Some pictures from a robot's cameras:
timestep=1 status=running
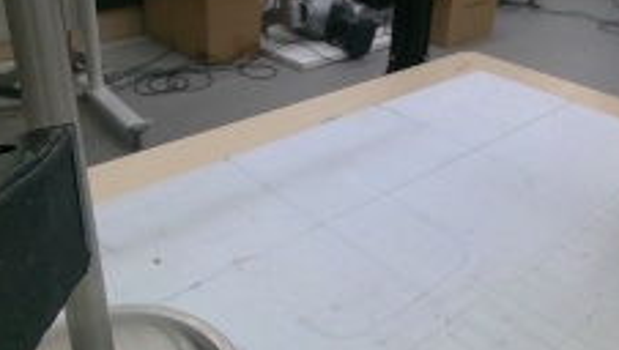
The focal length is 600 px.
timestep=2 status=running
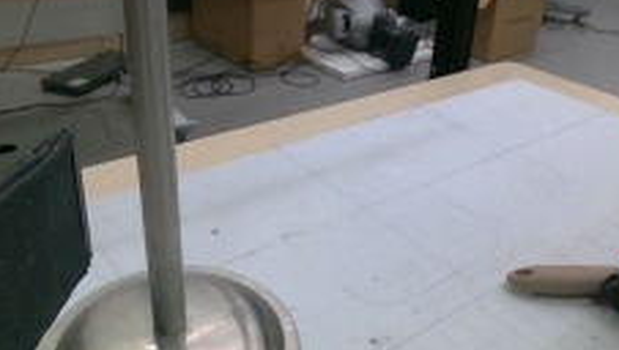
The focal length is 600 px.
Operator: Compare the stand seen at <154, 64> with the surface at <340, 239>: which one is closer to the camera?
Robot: The stand seen at <154, 64>.
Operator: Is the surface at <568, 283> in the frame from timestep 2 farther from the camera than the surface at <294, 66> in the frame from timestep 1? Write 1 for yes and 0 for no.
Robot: 0
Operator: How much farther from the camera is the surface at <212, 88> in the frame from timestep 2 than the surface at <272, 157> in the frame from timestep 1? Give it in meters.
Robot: 1.87 metres.
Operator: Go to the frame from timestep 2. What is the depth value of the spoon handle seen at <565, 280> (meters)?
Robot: Approx. 0.41 metres.
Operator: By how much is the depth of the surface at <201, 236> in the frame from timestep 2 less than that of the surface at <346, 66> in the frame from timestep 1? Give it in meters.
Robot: 2.14 metres.
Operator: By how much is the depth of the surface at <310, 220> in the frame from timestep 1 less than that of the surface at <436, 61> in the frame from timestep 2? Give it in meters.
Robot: 1.24 metres.
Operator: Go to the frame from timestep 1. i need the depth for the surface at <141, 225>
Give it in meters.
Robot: Approx. 0.46 metres.
